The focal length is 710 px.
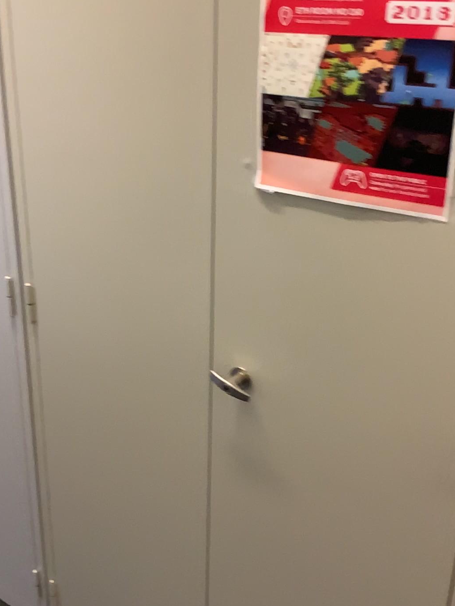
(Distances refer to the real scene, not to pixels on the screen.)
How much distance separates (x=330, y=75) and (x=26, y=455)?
47.0 inches

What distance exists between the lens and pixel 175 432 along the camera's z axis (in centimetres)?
138

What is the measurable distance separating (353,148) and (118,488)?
928mm

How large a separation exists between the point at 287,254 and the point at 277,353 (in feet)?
0.58

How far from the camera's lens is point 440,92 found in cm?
87

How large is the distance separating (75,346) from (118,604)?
65 centimetres

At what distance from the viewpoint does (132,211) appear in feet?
4.11

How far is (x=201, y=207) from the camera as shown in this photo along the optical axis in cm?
116

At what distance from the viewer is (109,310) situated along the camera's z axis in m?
1.37

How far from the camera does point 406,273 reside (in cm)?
99

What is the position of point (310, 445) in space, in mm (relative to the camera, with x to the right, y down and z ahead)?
(139, 237, 1188)

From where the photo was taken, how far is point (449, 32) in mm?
841

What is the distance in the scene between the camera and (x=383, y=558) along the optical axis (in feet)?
3.84

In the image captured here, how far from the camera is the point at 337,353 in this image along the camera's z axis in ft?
3.61

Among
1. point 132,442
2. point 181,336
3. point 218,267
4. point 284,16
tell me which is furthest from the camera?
point 132,442

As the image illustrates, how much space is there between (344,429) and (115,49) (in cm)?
73

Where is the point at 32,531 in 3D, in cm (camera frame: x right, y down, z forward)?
(-48, 57, 180)

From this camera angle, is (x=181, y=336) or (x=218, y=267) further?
(x=181, y=336)

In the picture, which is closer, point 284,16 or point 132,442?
point 284,16

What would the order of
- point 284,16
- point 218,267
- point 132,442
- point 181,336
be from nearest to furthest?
1. point 284,16
2. point 218,267
3. point 181,336
4. point 132,442

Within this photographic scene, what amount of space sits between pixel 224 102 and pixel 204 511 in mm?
789

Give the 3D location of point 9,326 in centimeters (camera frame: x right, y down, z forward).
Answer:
(-48, 5, 157)
